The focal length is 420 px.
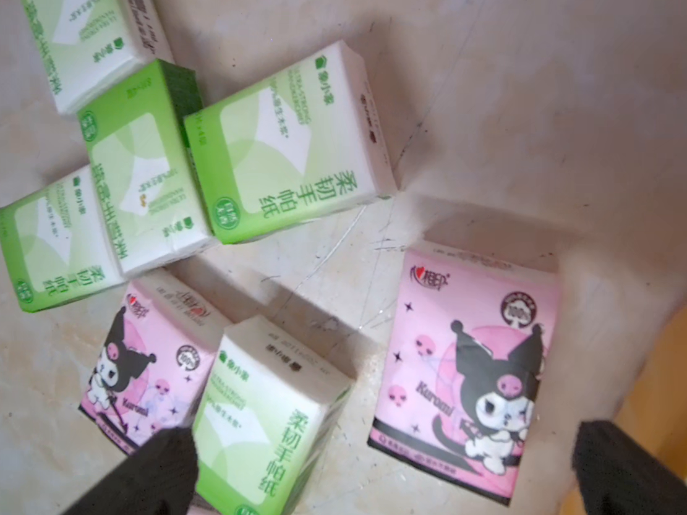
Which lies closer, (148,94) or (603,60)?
(603,60)

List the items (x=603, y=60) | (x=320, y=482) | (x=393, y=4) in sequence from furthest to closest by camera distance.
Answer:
(x=320, y=482) → (x=393, y=4) → (x=603, y=60)

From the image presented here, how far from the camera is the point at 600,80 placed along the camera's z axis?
5.28 inches

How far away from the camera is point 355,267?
0.593 feet

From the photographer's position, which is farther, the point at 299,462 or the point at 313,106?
the point at 299,462

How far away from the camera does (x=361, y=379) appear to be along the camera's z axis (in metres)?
0.189

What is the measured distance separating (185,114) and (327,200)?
78 mm

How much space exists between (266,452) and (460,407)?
84 mm

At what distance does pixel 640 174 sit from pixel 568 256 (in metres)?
0.035

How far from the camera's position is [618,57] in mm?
131

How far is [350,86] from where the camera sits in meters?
0.142

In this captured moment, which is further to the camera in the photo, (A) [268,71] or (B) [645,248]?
(A) [268,71]

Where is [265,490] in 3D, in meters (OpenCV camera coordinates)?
(-0.031, 0.089, 0.182)

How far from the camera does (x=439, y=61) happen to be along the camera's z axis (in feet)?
0.506

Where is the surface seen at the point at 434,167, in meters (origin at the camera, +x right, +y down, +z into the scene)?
(0.036, -0.034, 0.160)

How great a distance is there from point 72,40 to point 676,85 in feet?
0.789

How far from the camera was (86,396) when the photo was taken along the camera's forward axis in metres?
0.217

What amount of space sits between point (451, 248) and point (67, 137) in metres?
0.218

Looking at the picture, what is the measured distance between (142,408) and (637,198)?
0.220 m

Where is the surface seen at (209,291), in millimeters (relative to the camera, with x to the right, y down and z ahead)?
(-66, 15, 215)

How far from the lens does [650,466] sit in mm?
76

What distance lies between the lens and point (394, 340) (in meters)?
0.149

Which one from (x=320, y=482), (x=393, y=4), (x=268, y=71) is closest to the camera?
(x=393, y=4)
